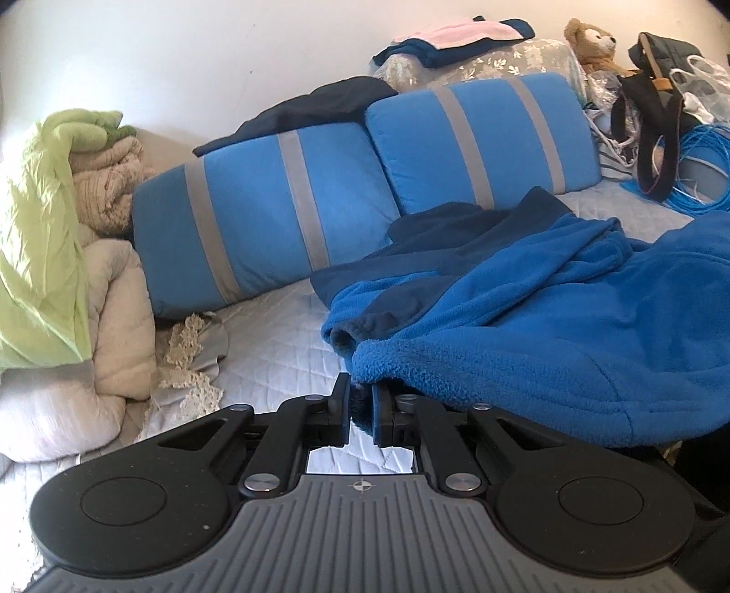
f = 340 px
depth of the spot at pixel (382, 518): 5.1 centimeters.
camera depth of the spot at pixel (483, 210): 59.9 centimeters.
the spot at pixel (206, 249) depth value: 58.9 centimeters.
